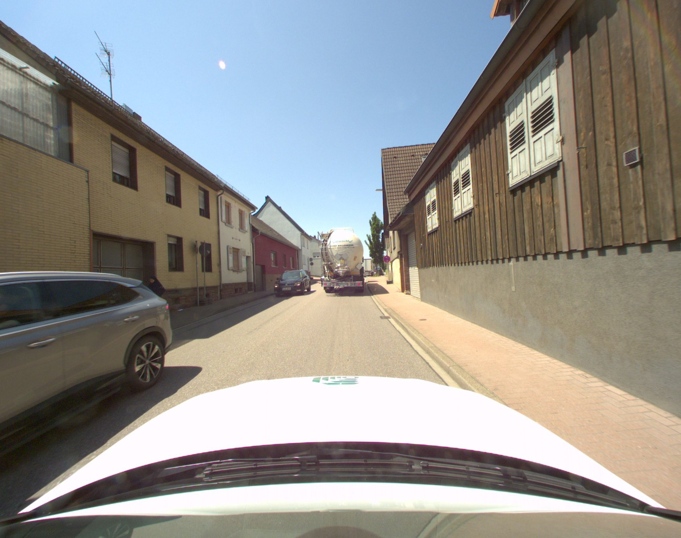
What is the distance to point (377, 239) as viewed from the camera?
45.0 m

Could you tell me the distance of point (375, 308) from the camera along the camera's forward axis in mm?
11013

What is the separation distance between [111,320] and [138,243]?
8.27 m

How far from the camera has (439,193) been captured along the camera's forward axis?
8.41 meters

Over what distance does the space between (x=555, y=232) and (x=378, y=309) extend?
729 cm

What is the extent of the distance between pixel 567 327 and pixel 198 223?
46.5 ft

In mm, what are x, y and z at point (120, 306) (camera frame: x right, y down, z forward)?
(-2803, 474, 3551)

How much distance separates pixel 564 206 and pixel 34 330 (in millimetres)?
5730

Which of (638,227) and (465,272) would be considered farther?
(465,272)

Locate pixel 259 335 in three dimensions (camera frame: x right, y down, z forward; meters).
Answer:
(-1.91, 1.54, 6.62)

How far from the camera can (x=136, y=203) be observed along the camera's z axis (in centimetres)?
957

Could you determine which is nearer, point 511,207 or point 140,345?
point 140,345

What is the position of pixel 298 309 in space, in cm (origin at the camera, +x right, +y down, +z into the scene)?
(-164, 153, 1102)

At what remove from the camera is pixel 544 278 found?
13.4ft

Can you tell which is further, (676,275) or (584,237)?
(584,237)

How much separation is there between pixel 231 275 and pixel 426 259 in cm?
1207

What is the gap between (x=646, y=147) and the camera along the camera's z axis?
102 inches

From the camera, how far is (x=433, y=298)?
9638 mm

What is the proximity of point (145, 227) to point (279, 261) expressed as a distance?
19126 millimetres

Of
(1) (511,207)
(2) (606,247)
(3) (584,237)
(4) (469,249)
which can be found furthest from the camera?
(4) (469,249)

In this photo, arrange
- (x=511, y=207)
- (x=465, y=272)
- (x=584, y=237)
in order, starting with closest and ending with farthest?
(x=584, y=237)
(x=511, y=207)
(x=465, y=272)

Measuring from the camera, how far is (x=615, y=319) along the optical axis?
3.05 metres

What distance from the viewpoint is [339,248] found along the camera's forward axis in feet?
51.8
